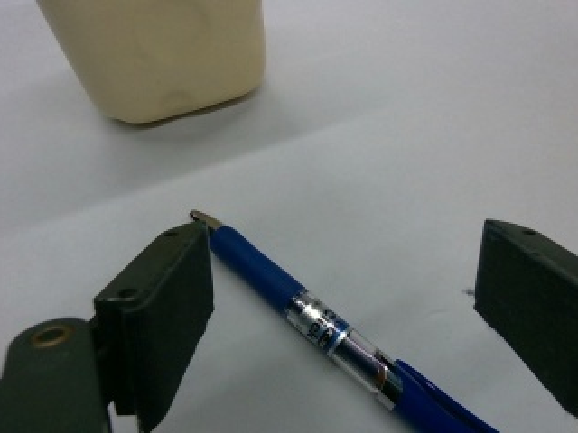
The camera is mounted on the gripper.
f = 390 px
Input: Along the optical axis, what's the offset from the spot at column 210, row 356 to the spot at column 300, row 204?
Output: 3.5cm
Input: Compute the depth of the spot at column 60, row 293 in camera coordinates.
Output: 14.1cm
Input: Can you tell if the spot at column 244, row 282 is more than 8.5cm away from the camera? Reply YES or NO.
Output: YES
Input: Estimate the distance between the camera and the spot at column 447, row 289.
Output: 13.8cm
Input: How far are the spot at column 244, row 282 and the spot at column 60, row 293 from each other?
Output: 6.4cm
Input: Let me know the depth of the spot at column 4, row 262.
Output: 14.9cm
